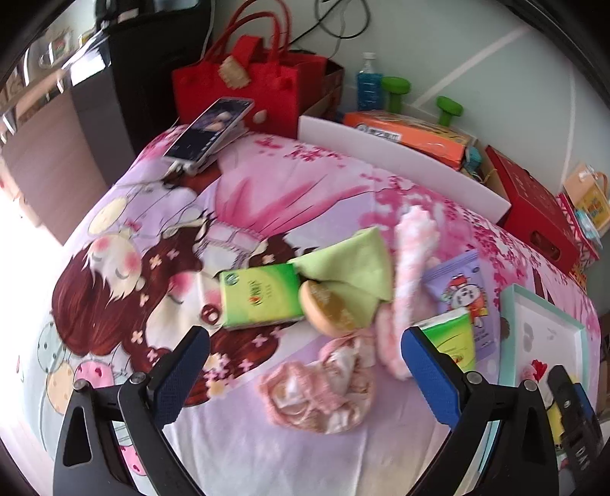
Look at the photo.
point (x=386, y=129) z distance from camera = 34.8 centimeters.
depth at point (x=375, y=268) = 18.4 centimeters.
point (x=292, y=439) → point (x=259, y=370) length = 6.3 centimeters.
